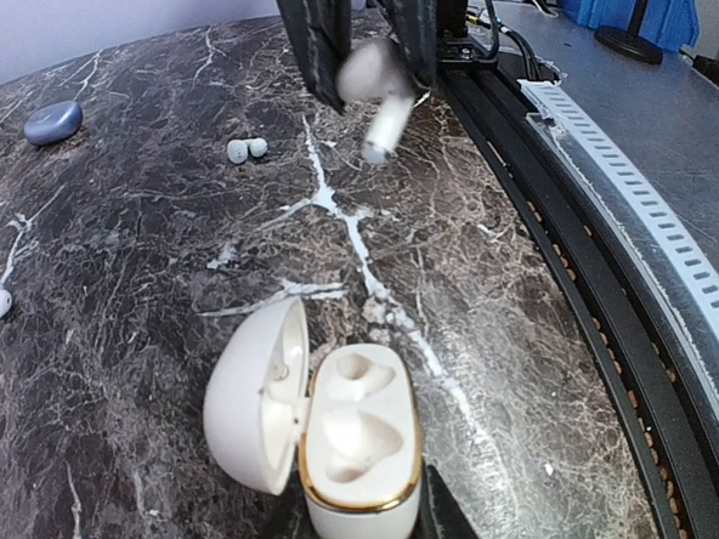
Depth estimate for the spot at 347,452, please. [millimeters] Approximately 74 millimeters.
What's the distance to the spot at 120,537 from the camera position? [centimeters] The camera is 12.1 centimeters from the spot at 120,537.
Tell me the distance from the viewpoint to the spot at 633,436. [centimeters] Maybe 14.7 centimeters.
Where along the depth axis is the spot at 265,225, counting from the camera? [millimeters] Somewhere near 228 millimeters.
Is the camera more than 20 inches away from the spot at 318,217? no
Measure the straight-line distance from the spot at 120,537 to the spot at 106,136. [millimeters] Roughly 309 millimeters.
